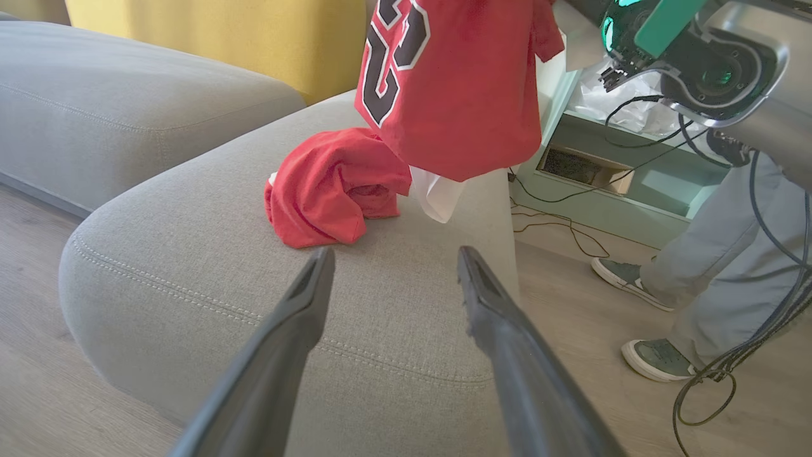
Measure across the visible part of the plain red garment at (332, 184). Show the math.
Physical size ≈ 11.5 cm
Edge pixels: (305, 141), (363, 234)
Apparent size = √((363 − 305)² + (234 − 141)²) = 110 px
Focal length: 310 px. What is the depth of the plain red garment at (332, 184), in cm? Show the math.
Distance from the camera = focal length × physical size ÷ apparent size = 310 × 11.5 ÷ 110 = 32.4 cm
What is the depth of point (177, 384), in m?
0.327
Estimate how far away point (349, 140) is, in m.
0.311
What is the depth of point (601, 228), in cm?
132.7
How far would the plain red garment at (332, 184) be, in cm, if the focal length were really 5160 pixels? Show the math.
Distance from the camera = focal length × physical size ÷ apparent size = 5160 × 11.5 ÷ 110 = 539.5 cm
